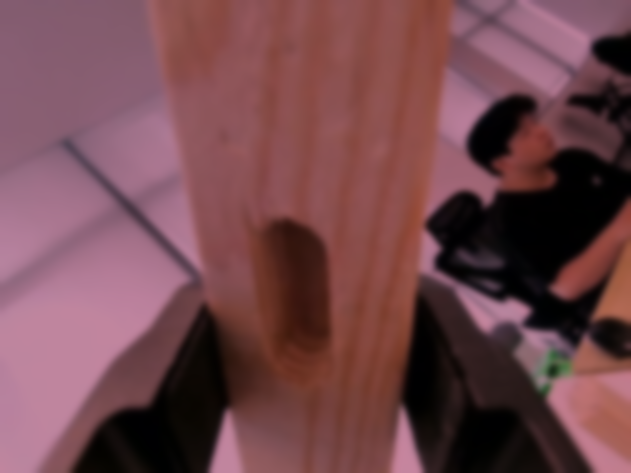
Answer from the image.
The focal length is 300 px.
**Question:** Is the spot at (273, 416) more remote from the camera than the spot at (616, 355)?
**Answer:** Nope

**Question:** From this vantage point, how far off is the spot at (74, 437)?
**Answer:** Looks like 0.045 meters.

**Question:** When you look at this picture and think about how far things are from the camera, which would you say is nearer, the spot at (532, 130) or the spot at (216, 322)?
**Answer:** The spot at (216, 322), I think.

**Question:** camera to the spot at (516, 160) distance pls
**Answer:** About 0.944 meters.

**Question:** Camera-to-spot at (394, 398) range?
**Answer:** 0.066 meters, roughly.

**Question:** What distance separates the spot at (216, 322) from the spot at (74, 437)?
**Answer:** 0.028 meters

